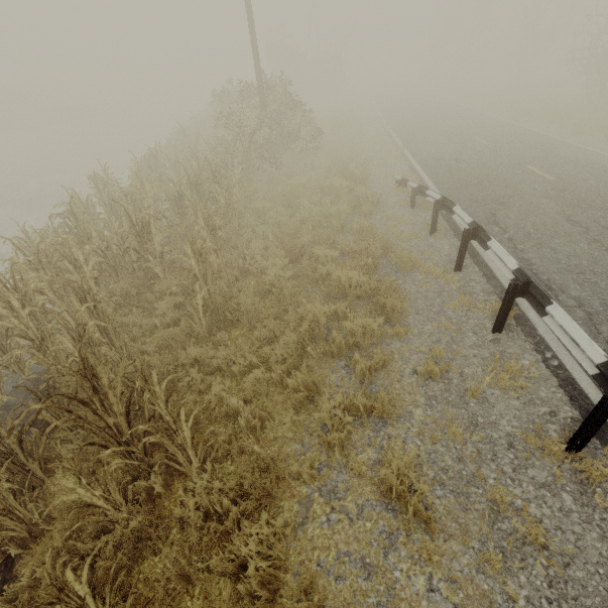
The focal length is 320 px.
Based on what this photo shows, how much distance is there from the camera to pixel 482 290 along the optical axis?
624cm

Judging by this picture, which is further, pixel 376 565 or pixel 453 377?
pixel 453 377

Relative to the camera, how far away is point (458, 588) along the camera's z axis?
2.78 meters

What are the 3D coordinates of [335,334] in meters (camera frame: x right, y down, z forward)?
(0.48, 0.48, 5.06)

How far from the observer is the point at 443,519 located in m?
3.20

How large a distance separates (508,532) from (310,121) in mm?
16628

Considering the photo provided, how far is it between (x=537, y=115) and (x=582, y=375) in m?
24.4

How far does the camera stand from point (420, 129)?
19.7 m

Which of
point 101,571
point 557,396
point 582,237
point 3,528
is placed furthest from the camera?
point 582,237

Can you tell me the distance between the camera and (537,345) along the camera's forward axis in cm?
493

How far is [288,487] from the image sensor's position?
363 cm

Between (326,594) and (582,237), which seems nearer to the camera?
(326,594)

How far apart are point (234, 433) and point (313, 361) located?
66.4 inches

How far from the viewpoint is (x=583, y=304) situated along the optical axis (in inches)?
215

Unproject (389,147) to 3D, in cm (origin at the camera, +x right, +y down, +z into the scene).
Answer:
(450, -823, 1721)

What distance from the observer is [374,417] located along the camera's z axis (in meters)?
4.18

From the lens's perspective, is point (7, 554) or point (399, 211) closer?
point (7, 554)

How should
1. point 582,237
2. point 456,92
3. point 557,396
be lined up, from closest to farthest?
1. point 557,396
2. point 582,237
3. point 456,92

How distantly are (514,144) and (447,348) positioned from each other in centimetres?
1435

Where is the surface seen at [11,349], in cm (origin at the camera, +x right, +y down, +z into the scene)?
(-484, 76, 527)

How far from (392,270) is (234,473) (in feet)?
16.8

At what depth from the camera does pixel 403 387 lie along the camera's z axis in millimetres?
4547
